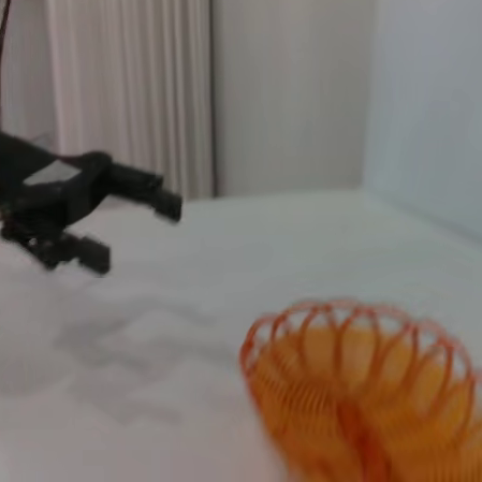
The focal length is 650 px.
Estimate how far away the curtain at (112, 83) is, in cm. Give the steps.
Actual size: about 34.4 cm
Edges: (54, 85), (210, 81)
Apparent size = sqrt((210 - 54)^2 + (85 - 81)^2) = 156 px
Depth = focal length * actual size / apparent size = 650 * 34.4 / 156 = 143.3 cm
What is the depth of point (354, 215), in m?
0.783
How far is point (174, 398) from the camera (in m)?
0.400
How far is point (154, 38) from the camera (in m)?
1.456
